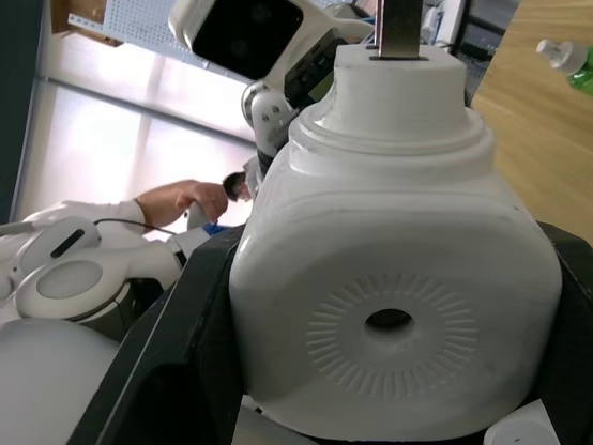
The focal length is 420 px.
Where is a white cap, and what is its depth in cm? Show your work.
Pixel: (567, 57)
Opposite edges: (537, 47), (584, 63)
Span in the image = √((584 - 537)² + (63 - 47)²) = 50 px
Actual span ≈ 4.5 cm
Distance from the camera = focal length × actual span / span in the image = 420 × 4.5 / 50 = 37.8 cm
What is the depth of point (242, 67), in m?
0.195
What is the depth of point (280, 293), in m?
0.066
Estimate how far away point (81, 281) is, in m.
0.310
